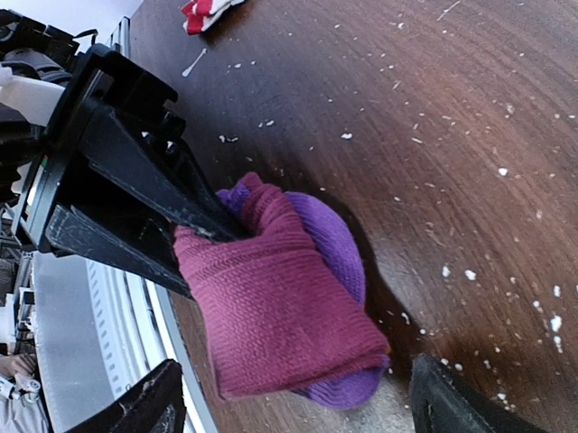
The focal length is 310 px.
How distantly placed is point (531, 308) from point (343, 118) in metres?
0.12

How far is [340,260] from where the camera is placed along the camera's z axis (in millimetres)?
118

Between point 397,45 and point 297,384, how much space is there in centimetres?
15.4

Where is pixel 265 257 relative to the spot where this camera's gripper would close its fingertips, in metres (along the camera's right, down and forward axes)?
(-0.011, -0.041, 0.009)

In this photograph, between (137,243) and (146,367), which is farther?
(146,367)

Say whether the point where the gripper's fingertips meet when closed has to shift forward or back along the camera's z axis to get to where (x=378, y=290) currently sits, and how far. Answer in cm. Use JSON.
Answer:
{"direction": "forward", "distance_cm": 2.8}

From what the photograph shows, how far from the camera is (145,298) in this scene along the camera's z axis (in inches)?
8.41

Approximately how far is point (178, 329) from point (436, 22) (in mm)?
239

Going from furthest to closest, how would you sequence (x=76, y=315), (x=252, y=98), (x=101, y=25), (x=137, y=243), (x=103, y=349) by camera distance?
(x=101, y=25), (x=76, y=315), (x=103, y=349), (x=252, y=98), (x=137, y=243)

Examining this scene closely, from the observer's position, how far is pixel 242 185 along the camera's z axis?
0.13 m

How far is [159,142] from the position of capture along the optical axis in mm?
131

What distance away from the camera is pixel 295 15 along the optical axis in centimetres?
17.7

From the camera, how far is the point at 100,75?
0.10 meters

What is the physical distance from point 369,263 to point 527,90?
10.2 cm

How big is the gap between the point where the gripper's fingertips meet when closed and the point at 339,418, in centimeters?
4.8

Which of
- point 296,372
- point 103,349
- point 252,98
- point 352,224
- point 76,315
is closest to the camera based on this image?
point 296,372

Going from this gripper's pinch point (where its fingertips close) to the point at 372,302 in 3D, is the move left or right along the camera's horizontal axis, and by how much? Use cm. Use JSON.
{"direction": "right", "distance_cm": 3.1}

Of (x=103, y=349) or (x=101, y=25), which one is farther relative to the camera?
(x=101, y=25)

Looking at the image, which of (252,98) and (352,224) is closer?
(352,224)

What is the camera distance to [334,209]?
5.42 inches

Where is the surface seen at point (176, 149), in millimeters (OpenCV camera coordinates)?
(-57, -32, 141)

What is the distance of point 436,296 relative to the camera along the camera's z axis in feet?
0.35

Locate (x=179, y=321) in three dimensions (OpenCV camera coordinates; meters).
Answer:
(-0.075, 0.071, 0.185)

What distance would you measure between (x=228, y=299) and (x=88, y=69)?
0.11m

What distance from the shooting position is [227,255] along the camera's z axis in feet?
0.33

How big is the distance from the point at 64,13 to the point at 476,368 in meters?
0.72

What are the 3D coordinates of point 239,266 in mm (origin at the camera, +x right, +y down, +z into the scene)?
(-17, 17, 98)
